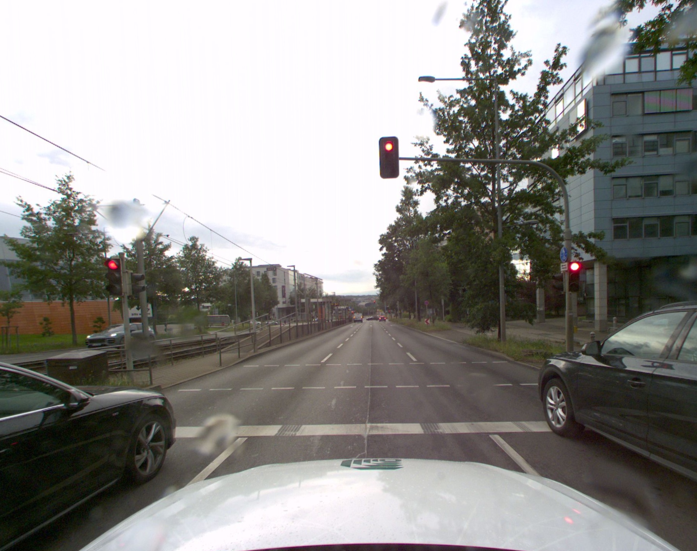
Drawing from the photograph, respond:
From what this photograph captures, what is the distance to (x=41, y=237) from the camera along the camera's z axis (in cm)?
3056

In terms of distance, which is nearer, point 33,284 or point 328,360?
point 328,360

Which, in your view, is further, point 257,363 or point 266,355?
point 266,355

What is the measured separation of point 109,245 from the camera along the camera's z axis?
1360 inches

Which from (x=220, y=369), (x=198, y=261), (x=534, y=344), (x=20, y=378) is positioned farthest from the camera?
(x=198, y=261)

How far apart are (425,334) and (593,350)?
2724cm

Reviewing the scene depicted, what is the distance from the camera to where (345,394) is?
23.7 ft

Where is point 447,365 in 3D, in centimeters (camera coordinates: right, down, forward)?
(307, 277, 1110)

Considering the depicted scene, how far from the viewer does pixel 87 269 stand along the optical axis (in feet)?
102

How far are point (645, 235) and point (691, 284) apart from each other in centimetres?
580

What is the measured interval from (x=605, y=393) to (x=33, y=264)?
36.8m

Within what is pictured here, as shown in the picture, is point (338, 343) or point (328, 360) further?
point (338, 343)

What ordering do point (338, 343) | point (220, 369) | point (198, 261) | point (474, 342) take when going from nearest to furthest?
point (220, 369), point (474, 342), point (338, 343), point (198, 261)

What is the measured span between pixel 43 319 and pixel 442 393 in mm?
51966

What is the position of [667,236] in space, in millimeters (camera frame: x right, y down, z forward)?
(26546, -3181, 30099)

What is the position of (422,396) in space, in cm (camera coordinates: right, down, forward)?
(144, 233, 691)

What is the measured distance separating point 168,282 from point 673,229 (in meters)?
51.4

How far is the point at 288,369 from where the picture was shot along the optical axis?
1130 centimetres

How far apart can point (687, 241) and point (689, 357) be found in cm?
3702

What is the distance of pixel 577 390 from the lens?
4.07m

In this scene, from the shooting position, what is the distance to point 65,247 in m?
31.3

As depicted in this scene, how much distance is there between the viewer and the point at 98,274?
104ft

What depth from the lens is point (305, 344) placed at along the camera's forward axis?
70.6ft
